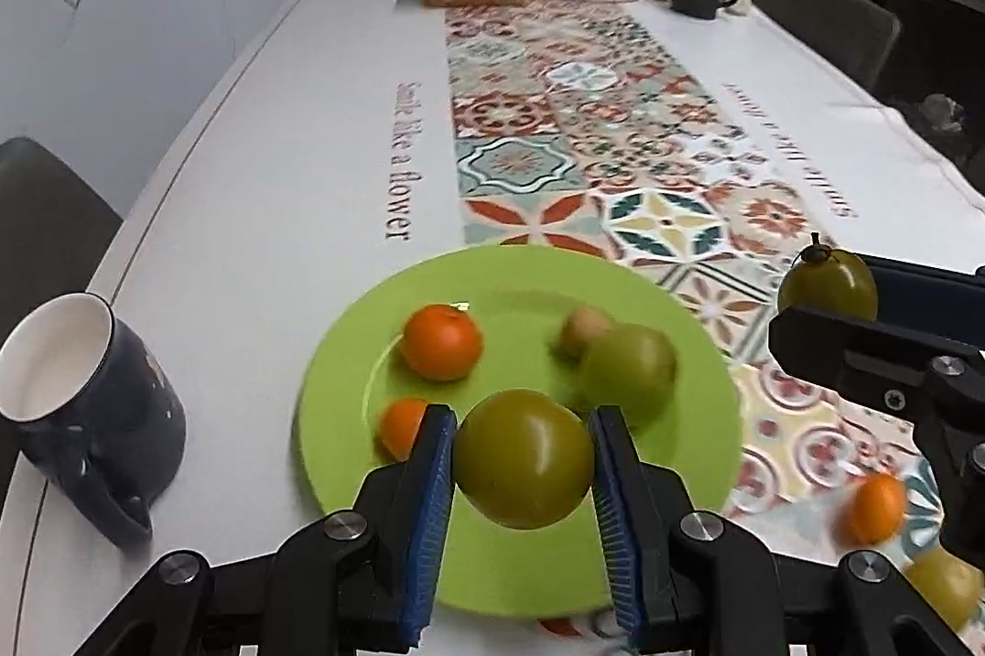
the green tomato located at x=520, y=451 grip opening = 0.030 m
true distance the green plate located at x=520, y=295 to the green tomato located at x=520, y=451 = 0.223 m
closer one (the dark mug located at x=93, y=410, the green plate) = The dark mug
